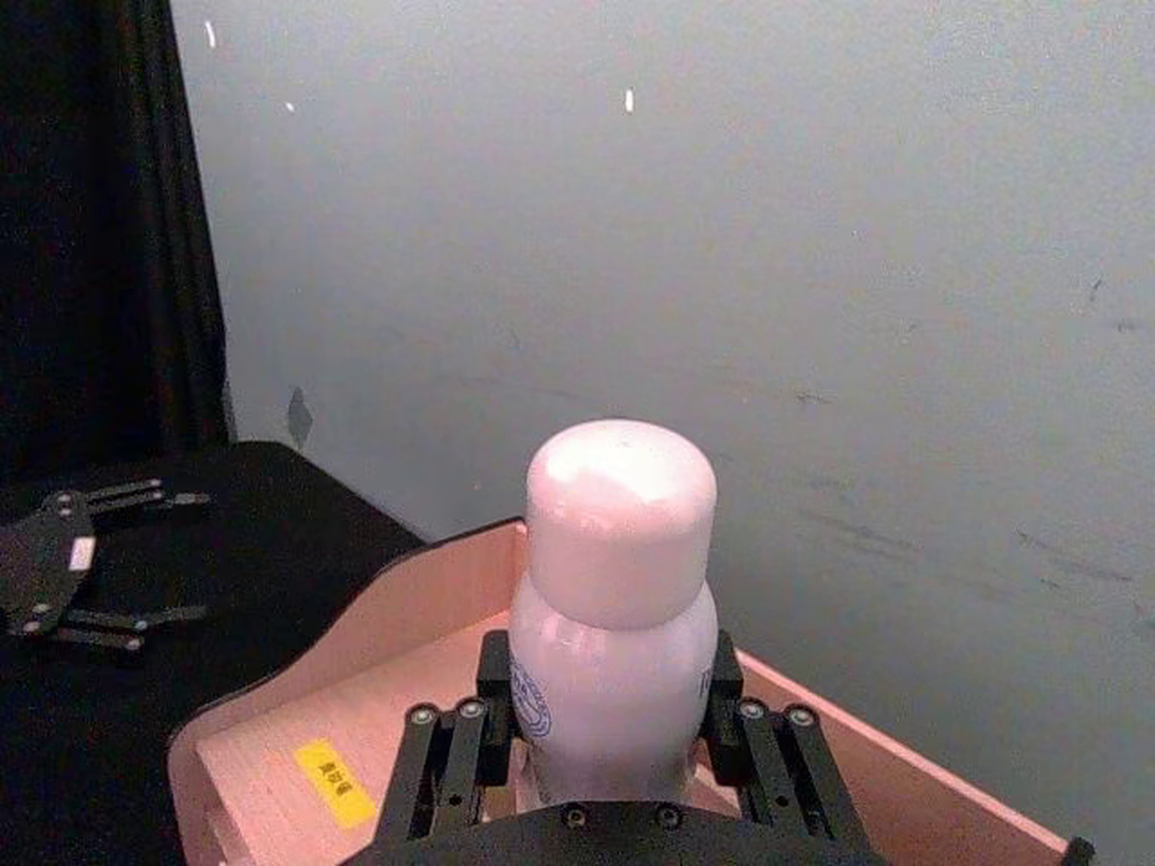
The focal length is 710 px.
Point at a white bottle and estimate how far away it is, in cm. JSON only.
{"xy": [610, 621], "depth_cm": 11.9}
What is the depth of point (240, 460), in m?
0.824
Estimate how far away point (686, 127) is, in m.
0.374
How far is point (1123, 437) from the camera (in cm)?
26.5
